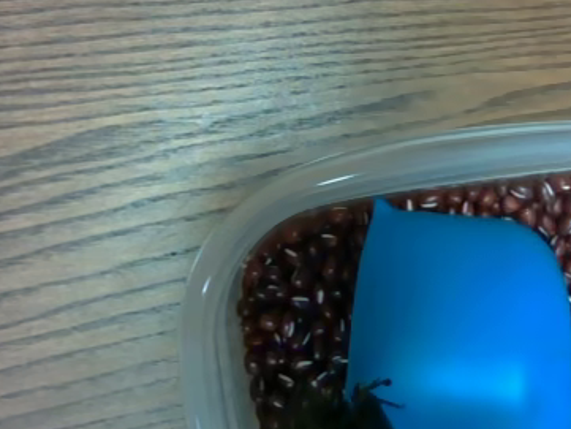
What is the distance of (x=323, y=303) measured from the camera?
0.507ft

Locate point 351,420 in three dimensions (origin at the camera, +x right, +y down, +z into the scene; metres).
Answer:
(0.011, 0.032, 0.079)

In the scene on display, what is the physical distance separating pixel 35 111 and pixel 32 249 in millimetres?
47

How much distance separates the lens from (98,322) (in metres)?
0.19

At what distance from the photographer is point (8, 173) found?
0.613 feet

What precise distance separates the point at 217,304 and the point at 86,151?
0.231 ft

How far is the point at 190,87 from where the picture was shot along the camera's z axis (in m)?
0.19

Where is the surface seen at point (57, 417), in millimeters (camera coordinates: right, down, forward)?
(-81, 73, 192)

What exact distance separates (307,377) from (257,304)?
0.03 meters

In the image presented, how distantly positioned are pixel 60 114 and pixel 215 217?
63mm

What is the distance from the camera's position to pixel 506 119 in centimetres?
19.3

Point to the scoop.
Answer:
(468,344)

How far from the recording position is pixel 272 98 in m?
0.19

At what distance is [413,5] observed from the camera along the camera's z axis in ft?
0.62

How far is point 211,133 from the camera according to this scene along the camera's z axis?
0.621 ft
